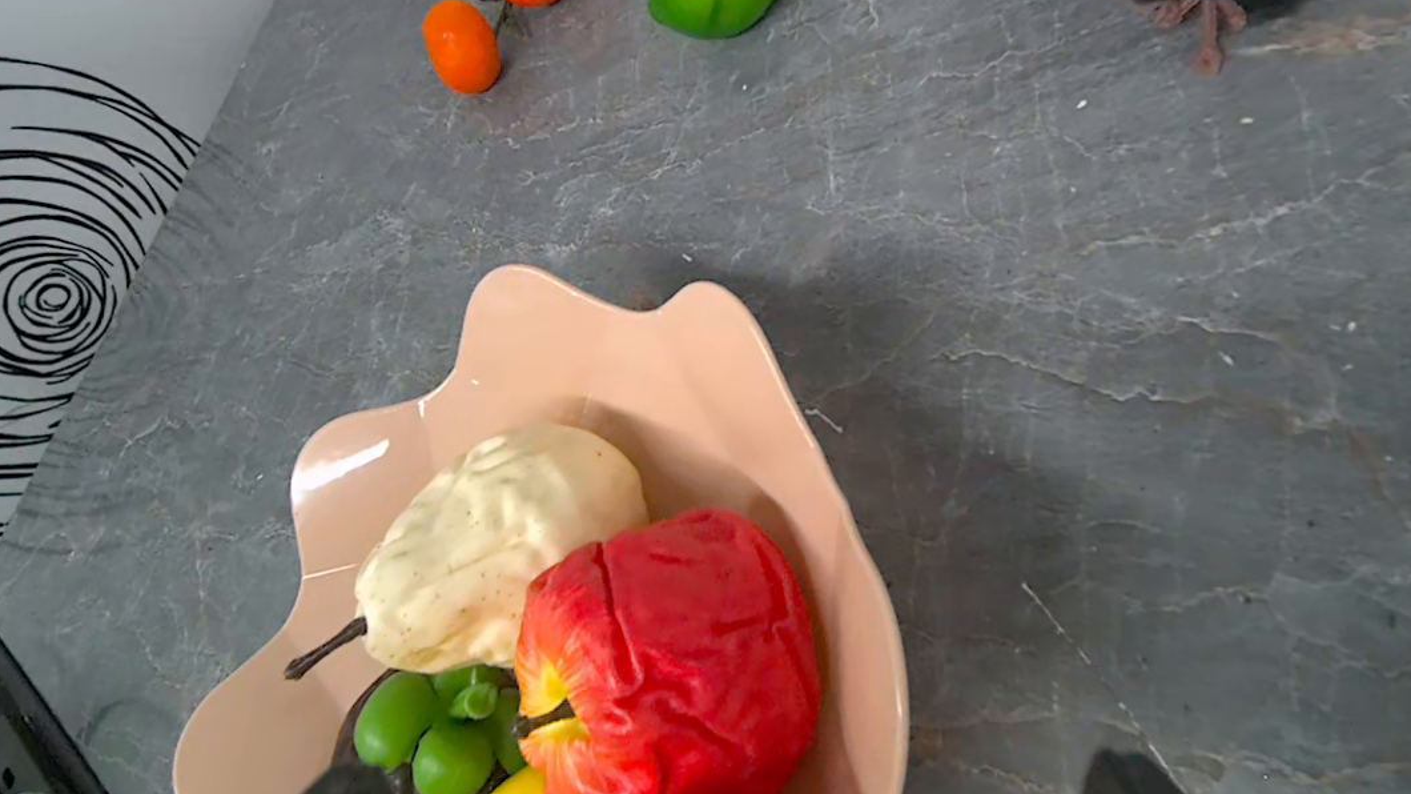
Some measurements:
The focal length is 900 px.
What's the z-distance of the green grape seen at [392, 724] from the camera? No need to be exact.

About 10 inches.

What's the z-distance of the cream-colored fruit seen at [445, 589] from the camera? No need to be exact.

About 9 inches.

